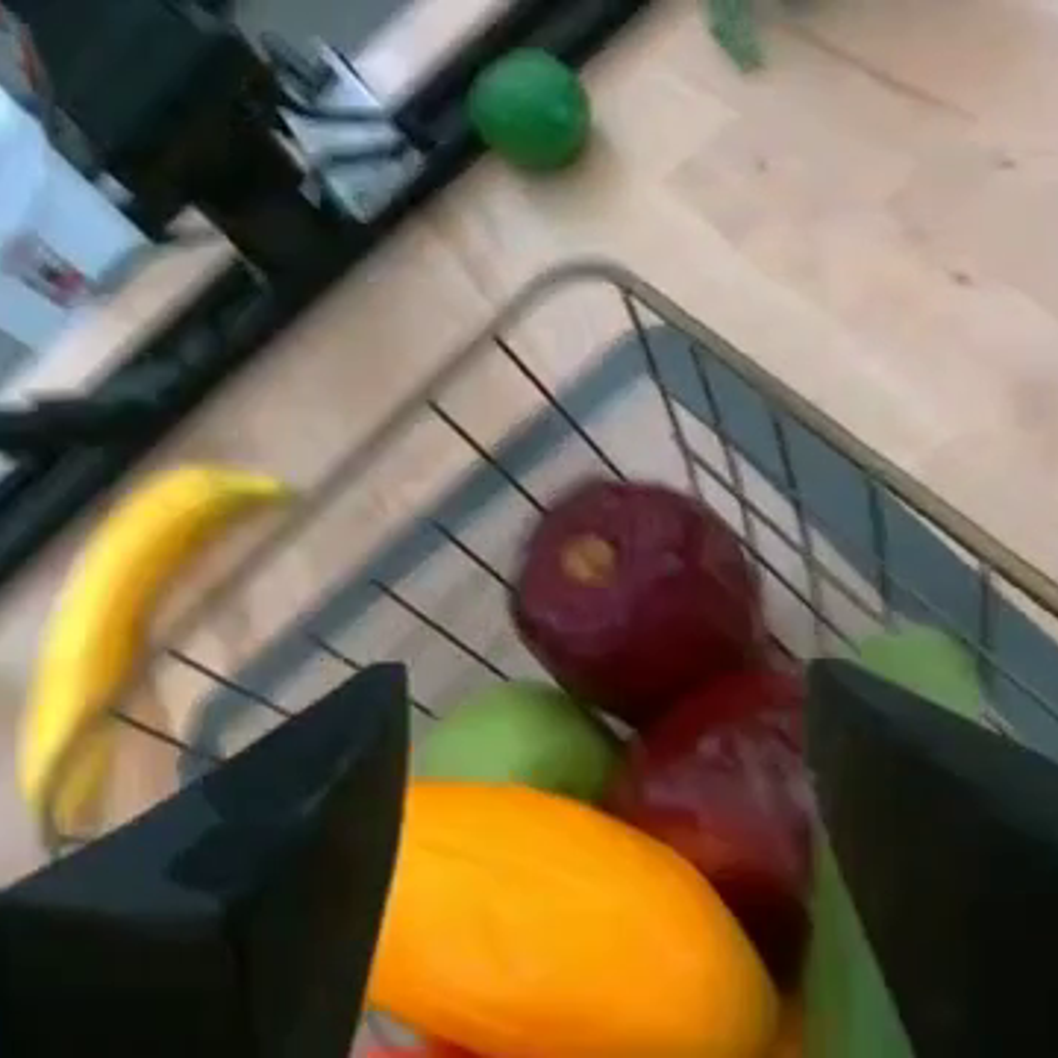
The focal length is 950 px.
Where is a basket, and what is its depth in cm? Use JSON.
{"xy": [598, 386], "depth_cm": 39.6}
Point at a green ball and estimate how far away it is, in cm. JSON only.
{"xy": [530, 113], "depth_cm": 44.6}
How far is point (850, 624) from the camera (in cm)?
29.9
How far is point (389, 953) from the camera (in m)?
0.203
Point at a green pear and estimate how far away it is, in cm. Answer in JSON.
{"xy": [518, 736], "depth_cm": 26.7}
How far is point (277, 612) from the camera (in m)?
0.433
